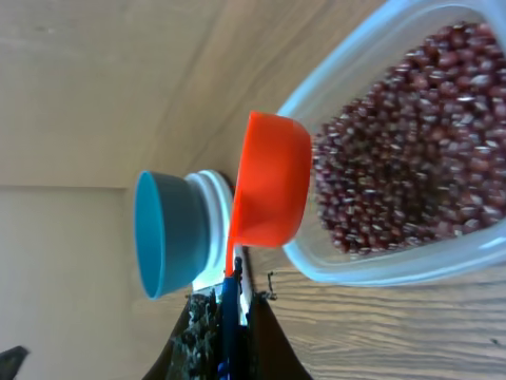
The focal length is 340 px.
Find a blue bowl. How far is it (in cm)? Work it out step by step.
Location: (171, 215)
Endpoints: (166, 175), (176, 289)
Size in the image = √((176 - 166)² + (289 - 175)²) = 114 px
Real size ≈ 13.7 cm
Distance = focal length · real size / size in the image = 340 · 13.7 / 114 = 40.9 cm
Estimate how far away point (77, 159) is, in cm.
91.6
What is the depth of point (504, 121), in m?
0.136
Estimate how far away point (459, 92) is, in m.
0.150
